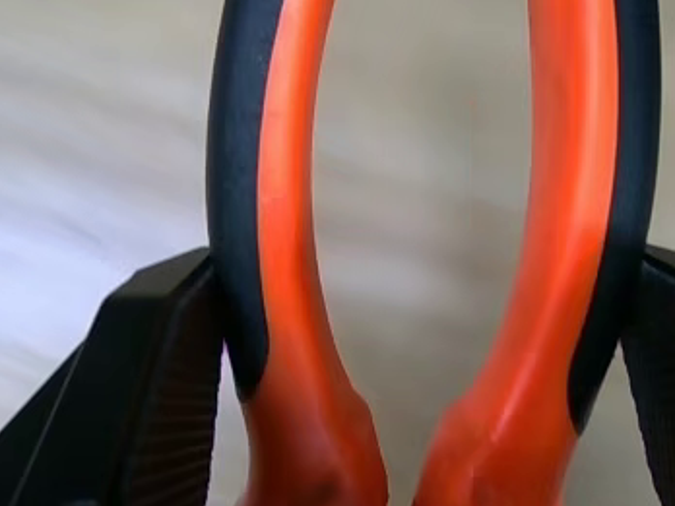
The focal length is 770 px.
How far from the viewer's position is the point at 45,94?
200 millimetres

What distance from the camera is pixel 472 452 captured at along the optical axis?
0.09 meters

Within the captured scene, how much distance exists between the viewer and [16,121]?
0.20 metres

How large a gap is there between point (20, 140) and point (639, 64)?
0.16 metres

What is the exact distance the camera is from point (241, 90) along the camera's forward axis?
8.3 centimetres

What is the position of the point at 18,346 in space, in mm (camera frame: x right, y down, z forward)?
(-76, 22, 184)

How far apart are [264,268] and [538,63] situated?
40 millimetres

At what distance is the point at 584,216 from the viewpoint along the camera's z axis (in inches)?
3.23

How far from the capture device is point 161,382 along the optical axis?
70 mm

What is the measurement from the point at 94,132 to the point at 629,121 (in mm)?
150

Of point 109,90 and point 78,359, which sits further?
point 109,90

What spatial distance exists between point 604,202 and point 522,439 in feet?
0.09

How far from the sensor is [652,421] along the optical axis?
9.0 centimetres

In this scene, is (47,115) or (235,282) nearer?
(235,282)

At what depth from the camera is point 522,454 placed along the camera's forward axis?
0.09m

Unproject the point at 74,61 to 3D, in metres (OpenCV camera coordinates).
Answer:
(-0.070, -0.051, 0.202)

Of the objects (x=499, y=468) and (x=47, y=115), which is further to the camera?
(x=47, y=115)

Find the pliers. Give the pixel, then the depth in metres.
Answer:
[567, 159], 0.083 metres
